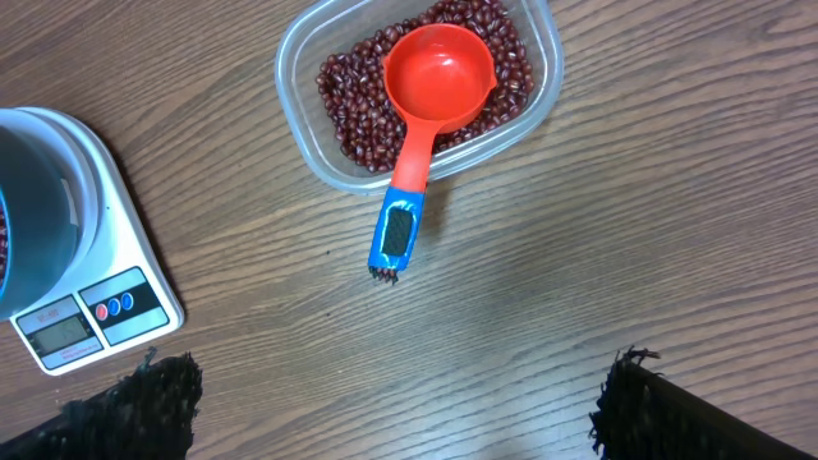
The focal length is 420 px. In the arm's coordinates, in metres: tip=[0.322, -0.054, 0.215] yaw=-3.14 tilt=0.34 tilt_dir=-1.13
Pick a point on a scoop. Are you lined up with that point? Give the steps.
Scoop: pixel (439, 63)
Where the gripper would land: (451, 240)
Gap right in the picture ~ -0.009 m
Gap up in the picture ~ 0.121 m
Picture right, in the arm's axes = (cos(yaw), sin(yaw)) = (cos(-3.14), sin(-3.14)) = (-1.000, -0.002)
Picture up, in the arm's axes = (-sin(yaw), cos(yaw)) = (0.002, -1.000)
Move = gap right * picture right + gap up * picture up = -0.009 * (-1.000, -0.002) + 0.121 * (0.002, -1.000) = (0.009, -0.121) m
New position = tip + move = (0.322, -0.054) + (0.009, -0.121) = (0.331, -0.175) m
Length of the move = sqrt(0.009**2 + (-0.121)**2) = 0.121 m
Lined up (within 0.02 m)? 0.121 >= 0.02, so no
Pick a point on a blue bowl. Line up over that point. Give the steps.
Blue bowl: pixel (35, 205)
Where the gripper would land: (451, 240)
Gap right in the picture ~ -0.272 m
Gap up in the picture ~ 0.027 m
Picture right, in the arm's axes = (cos(yaw), sin(yaw)) = (cos(-3.14), sin(-3.14)) = (-1.000, -0.002)
Picture up, in the arm's axes = (-sin(yaw), cos(yaw)) = (0.002, -1.000)
Move = gap right * picture right + gap up * picture up = -0.272 * (-1.000, -0.002) + 0.027 * (0.002, -1.000) = (0.272, -0.026) m
New position = tip + move = (0.322, -0.054) + (0.272, -0.026) = (0.594, -0.080) m
Length of the move = sqrt(0.272**2 + (-0.026)**2) = 0.273 m
Already lined up (within 0.02 m)? 0.273 >= 0.02, so no
